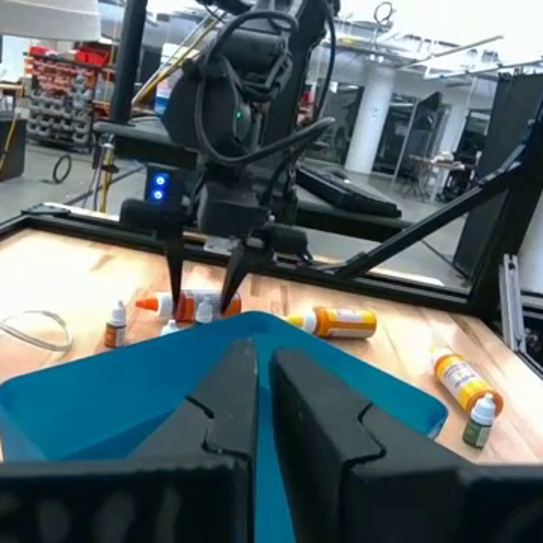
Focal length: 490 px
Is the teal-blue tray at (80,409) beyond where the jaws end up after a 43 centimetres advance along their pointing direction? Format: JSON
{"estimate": false}
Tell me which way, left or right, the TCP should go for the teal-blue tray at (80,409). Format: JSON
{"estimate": "left"}
